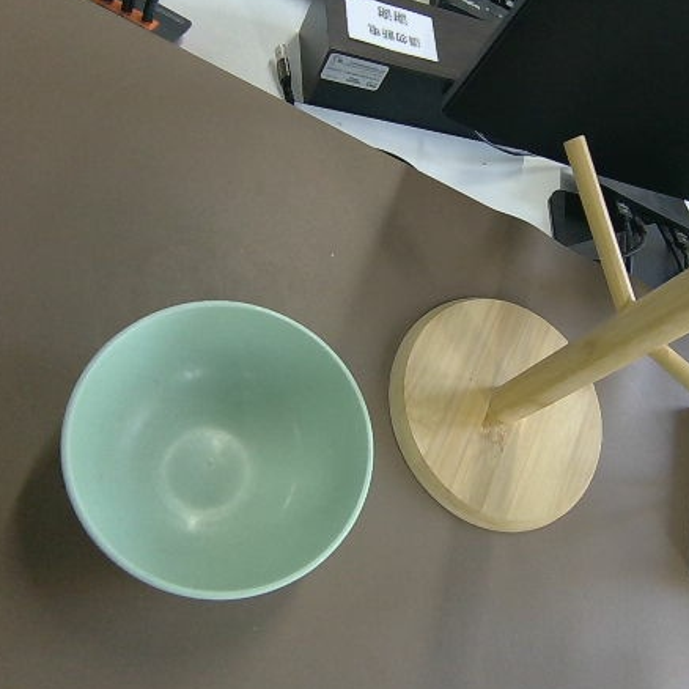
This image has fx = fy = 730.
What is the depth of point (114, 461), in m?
0.326
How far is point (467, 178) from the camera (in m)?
0.672
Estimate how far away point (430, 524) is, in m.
0.412
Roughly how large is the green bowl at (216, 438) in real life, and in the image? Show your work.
Actual size: about 13.3 cm
Edges: (62, 450), (372, 450)
Size in the image = 372 - 62 = 310 px
